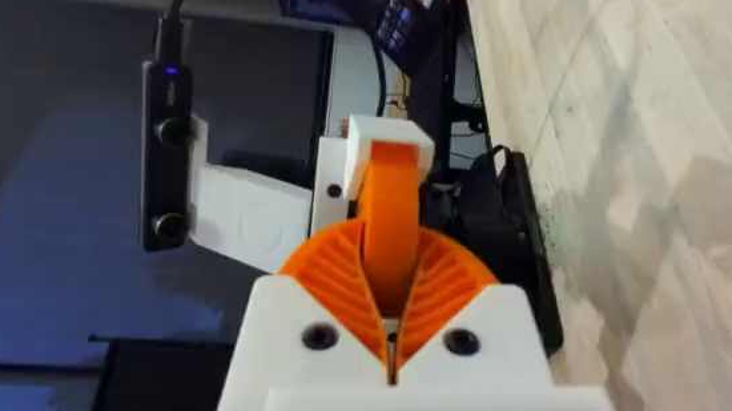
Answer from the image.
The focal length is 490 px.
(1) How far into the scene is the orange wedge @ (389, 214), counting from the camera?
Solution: 14.6 cm or so.
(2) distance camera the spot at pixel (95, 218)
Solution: That's 230.6 cm.
